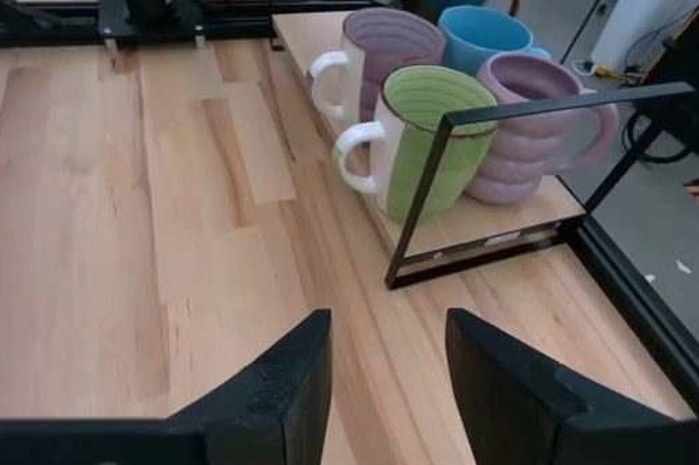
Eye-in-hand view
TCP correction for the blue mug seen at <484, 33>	12 centimeters right, 10 centimeters up
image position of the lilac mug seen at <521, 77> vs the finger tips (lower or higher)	Higher
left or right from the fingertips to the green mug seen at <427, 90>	Right
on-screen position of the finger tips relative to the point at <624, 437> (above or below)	Above
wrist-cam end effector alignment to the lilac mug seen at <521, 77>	13 centimeters right, 6 centimeters up
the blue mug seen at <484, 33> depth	42 centimeters
